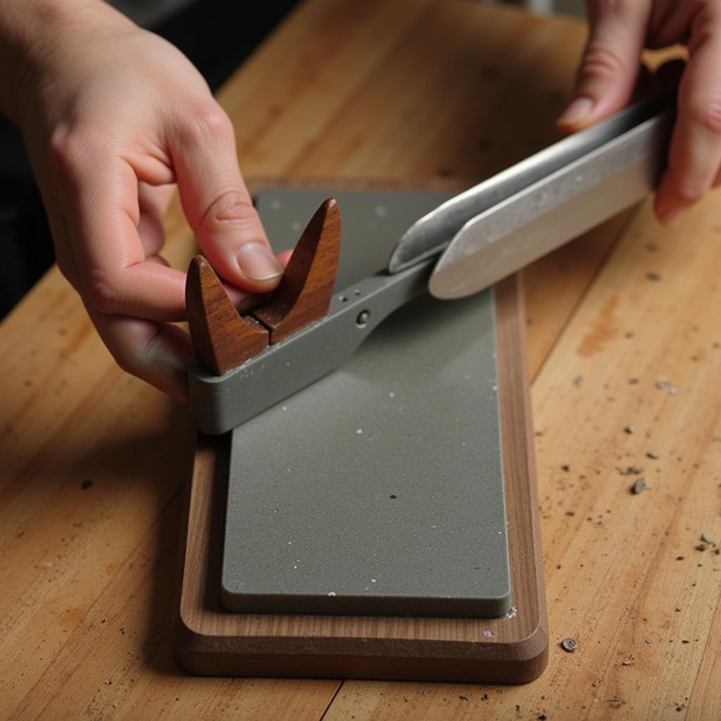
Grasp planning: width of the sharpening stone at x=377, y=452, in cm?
7.4 centimeters

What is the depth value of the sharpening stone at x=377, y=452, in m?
0.432 meters

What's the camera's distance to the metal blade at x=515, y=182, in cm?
47.2 centimeters

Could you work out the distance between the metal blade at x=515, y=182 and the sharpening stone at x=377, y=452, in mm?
99 millimeters

